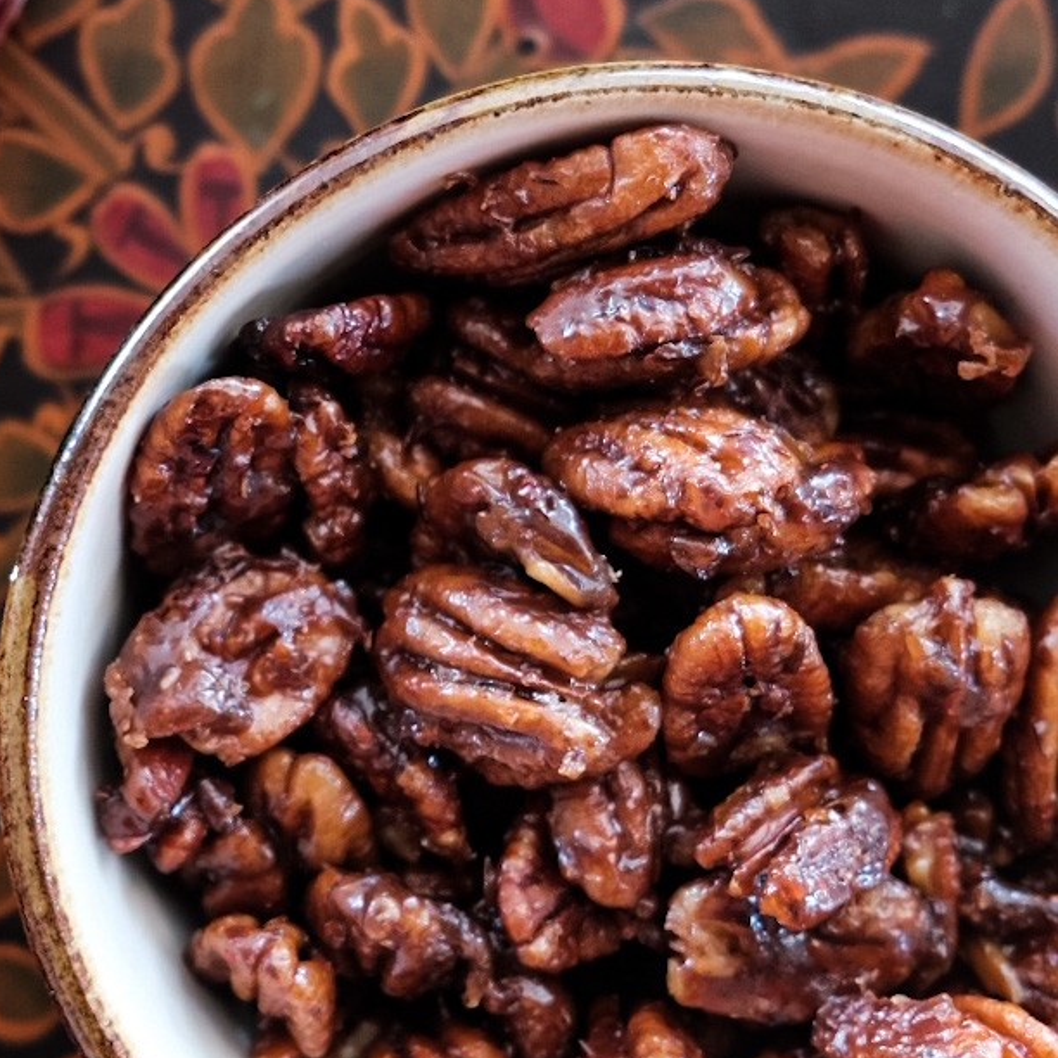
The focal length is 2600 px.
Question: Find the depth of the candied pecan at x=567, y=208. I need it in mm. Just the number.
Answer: 243

